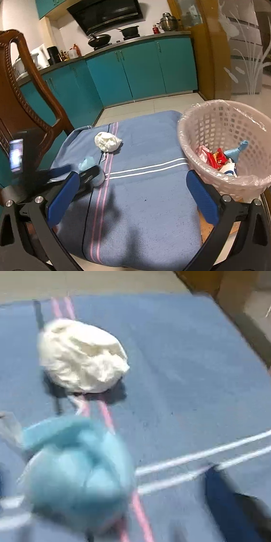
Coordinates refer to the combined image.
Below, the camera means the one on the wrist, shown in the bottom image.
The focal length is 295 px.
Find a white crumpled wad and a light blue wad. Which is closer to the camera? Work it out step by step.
White crumpled wad: pixel (82, 362), depth ≈ 21.4 cm
Light blue wad: pixel (77, 473), depth ≈ 12.2 cm
Compare the depths: 12.2 < 21.4
Closer to the camera: light blue wad
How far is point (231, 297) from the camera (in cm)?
106.7
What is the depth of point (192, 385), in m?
0.25
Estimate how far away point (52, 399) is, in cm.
22.9
